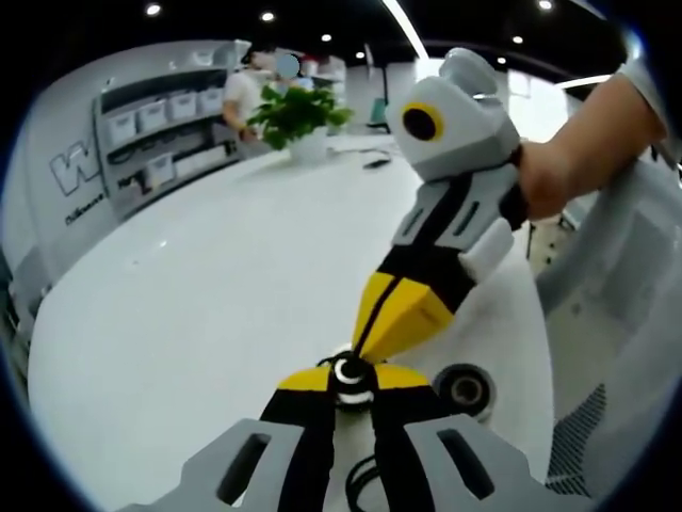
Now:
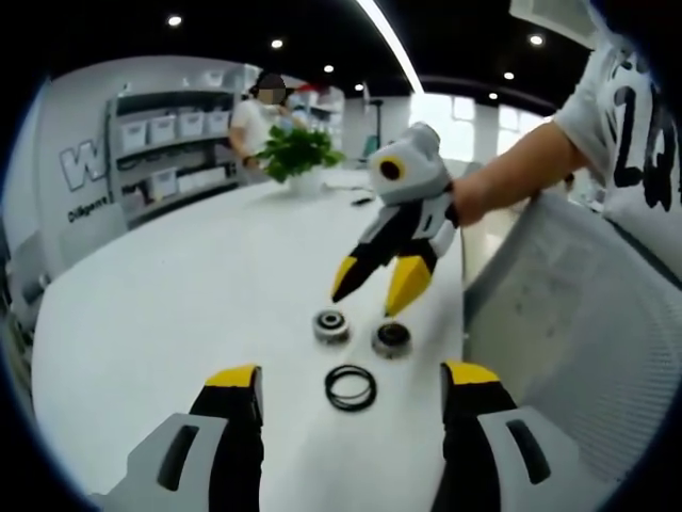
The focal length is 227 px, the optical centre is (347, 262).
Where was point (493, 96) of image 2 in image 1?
[502, 61]
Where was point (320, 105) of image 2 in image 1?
[320, 74]
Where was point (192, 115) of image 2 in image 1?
[183, 97]
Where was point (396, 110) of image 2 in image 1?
[402, 76]
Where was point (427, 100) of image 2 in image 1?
[433, 66]
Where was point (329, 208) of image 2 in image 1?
[338, 173]
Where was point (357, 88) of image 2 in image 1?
[358, 55]
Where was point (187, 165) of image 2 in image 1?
[183, 149]
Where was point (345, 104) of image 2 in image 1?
[347, 72]
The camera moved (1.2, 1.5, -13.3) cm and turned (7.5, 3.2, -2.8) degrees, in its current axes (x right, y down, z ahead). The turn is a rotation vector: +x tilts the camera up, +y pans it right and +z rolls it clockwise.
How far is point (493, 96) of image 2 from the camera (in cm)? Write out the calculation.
Same point in image 1: (502, 61)
Lens distortion: too large to triangulate
Estimated depth ≈ 312.0 cm
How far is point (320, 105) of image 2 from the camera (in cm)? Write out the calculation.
Same point in image 1: (320, 74)
Lens distortion: too large to triangulate
Estimated depth ≈ 348.7 cm
